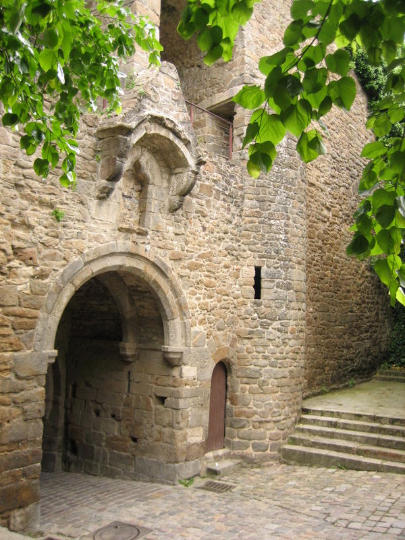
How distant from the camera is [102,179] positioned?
6.50 meters

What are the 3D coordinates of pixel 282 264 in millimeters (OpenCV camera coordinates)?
(1408, -89, 9289)

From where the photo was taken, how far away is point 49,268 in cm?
596

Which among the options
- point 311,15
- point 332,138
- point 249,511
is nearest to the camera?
point 311,15

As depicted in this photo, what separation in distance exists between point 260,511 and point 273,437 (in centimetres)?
230

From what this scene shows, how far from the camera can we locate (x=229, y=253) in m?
8.82

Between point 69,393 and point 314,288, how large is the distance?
213 inches

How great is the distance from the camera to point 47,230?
595cm

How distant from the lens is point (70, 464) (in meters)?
8.76

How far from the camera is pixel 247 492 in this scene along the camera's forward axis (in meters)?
7.36

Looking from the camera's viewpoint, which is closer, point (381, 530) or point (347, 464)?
point (381, 530)

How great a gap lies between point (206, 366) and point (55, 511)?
9.55ft

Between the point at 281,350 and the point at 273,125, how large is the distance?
281 inches

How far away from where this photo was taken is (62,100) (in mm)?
3682

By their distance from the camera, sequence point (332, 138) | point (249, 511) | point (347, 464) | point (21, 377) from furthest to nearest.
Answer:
point (332, 138), point (347, 464), point (249, 511), point (21, 377)

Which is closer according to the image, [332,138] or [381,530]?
[381,530]

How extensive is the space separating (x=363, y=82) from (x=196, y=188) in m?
8.19

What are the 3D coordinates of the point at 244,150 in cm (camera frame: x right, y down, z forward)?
(73, -207, 910)

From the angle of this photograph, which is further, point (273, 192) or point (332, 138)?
point (332, 138)

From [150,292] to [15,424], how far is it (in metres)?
2.85

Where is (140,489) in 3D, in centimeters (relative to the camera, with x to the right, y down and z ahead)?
(-87, 307, 740)

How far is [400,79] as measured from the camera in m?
2.36

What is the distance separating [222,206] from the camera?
8680 millimetres
